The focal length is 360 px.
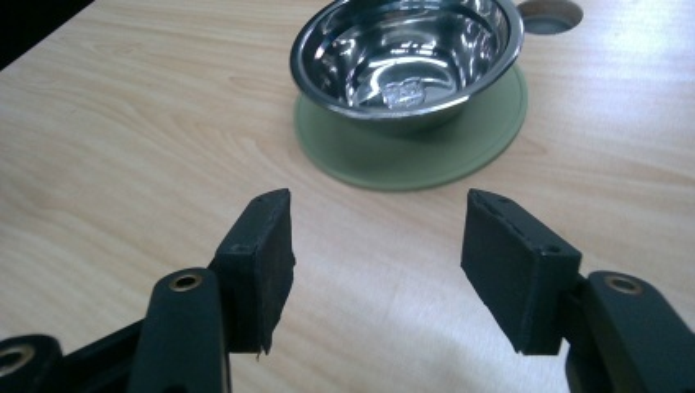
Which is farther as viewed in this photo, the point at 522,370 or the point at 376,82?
the point at 376,82

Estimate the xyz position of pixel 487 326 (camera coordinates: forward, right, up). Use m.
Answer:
(0.163, 0.065, -0.060)

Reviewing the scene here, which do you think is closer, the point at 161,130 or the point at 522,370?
the point at 522,370

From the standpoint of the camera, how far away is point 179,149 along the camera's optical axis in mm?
276

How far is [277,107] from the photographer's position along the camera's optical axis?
279 mm

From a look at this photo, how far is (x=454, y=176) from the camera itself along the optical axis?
207 millimetres

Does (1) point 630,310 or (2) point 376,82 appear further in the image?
(2) point 376,82

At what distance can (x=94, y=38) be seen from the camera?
419 mm

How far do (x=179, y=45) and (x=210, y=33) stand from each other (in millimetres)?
35

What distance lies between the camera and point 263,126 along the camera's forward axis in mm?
270

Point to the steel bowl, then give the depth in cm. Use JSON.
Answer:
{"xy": [410, 56], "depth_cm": 25.9}

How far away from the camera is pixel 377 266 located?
0.190 meters

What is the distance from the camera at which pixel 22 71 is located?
16.19 inches

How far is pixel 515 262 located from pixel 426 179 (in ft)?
0.440

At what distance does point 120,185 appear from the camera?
0.268 meters

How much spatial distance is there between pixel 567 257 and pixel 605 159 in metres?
0.165

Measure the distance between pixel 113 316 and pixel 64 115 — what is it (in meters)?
0.241

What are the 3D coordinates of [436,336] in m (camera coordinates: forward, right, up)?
(0.166, 0.042, -0.066)
